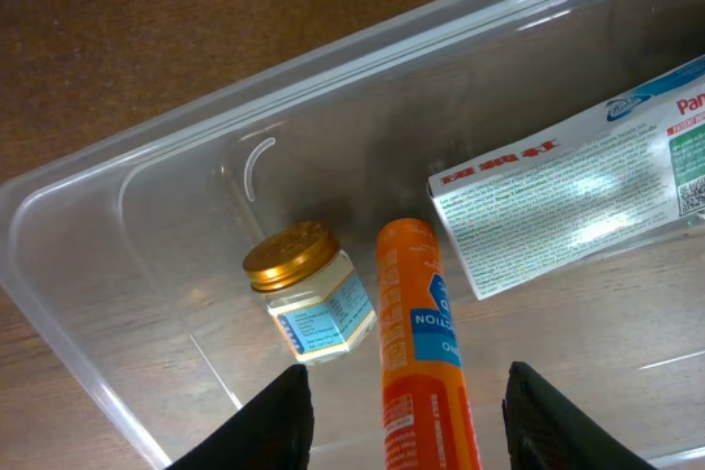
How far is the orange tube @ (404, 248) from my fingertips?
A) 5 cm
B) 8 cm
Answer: B) 8 cm
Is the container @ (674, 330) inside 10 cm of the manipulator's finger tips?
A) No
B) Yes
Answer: A) No
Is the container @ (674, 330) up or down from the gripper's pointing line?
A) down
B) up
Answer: A) down
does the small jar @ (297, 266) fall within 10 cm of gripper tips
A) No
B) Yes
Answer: B) Yes
